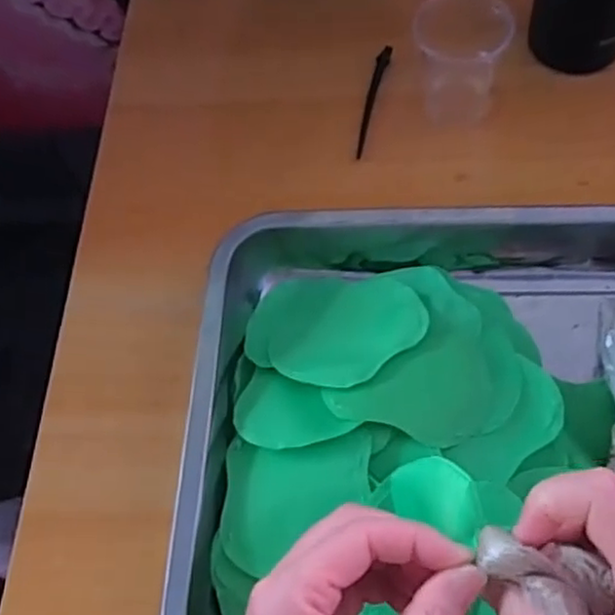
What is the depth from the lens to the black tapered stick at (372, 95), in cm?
50.5
